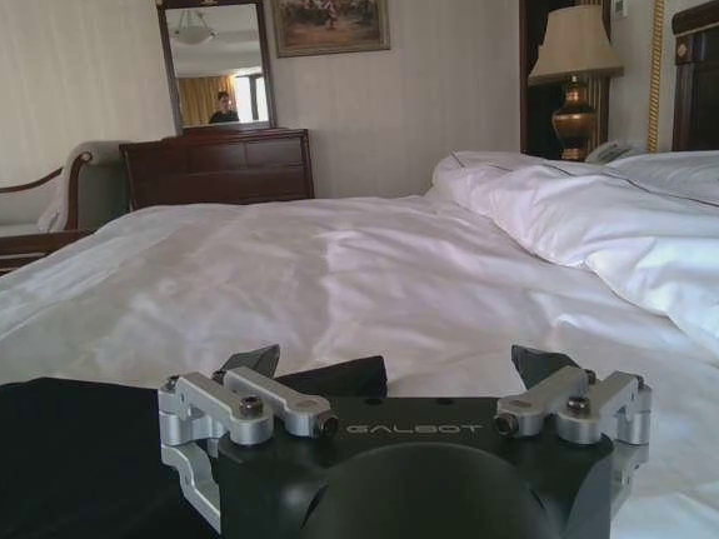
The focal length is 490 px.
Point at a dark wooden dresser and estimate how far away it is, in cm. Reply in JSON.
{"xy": [255, 166], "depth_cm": 310.9}
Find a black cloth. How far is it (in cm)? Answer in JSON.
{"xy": [71, 467], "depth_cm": 36.5}
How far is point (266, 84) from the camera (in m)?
3.389
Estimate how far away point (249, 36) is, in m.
3.330
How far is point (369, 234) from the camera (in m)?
0.956
